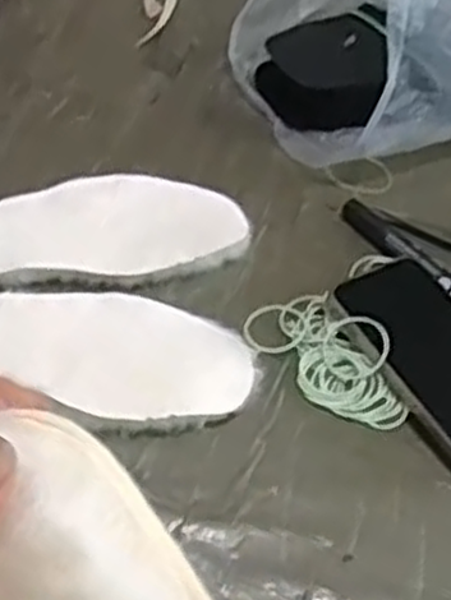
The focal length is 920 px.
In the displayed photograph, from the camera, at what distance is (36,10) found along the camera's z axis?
0.832m

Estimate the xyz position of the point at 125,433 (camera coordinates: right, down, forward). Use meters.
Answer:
(-0.060, 0.081, 0.552)

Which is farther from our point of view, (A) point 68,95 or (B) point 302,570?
(A) point 68,95

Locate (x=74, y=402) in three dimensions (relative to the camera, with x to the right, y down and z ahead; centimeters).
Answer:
(-9.0, 6.2, 54.3)

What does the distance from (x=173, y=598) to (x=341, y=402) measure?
14.00 inches

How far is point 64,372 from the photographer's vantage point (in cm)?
55.8

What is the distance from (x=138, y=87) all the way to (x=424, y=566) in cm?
45.9

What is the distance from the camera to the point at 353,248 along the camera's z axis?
68.0 centimetres

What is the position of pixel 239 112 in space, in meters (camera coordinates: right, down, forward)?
(0.010, -0.149, 0.772)

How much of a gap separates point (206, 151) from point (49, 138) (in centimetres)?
12.4

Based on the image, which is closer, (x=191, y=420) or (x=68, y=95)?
(x=191, y=420)

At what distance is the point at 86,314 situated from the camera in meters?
0.588

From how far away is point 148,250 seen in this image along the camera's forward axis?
64.1cm

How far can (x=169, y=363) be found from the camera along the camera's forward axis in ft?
1.881

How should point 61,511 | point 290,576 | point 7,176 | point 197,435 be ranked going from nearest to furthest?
point 61,511 < point 290,576 < point 197,435 < point 7,176

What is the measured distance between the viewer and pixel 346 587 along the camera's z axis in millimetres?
509

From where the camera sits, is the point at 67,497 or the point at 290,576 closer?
the point at 67,497

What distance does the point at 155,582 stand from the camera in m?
0.242

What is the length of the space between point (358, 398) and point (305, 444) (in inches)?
1.90

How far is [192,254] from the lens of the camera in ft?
2.109

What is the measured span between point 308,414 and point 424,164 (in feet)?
0.868

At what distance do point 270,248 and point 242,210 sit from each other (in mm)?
35

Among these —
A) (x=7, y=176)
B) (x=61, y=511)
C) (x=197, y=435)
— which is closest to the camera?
(x=61, y=511)
